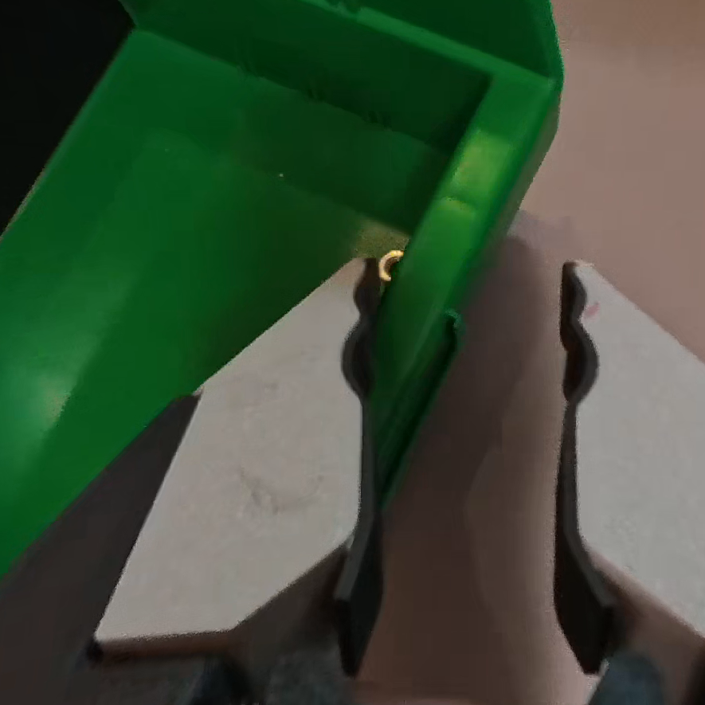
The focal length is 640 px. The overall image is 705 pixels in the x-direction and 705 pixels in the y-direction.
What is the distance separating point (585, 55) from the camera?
19.4cm

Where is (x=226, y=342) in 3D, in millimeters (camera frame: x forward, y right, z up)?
(204, -36, 4)

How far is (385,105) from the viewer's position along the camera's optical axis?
18.9cm

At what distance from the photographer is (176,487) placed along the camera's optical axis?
0.279 feet

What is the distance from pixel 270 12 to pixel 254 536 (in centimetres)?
15.2

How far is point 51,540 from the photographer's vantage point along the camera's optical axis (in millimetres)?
81

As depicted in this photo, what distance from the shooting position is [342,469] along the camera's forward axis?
8.3 centimetres

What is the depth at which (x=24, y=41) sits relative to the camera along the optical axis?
204 millimetres

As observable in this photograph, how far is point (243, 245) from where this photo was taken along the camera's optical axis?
0.208 metres

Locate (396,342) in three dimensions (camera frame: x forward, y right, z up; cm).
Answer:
(13.9, 1.0, 0.2)

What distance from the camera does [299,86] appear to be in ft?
0.685

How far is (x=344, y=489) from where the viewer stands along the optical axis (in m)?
0.081

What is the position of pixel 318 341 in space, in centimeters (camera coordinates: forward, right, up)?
(10.7, -0.5, 0.2)

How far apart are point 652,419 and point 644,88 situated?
0.149 meters
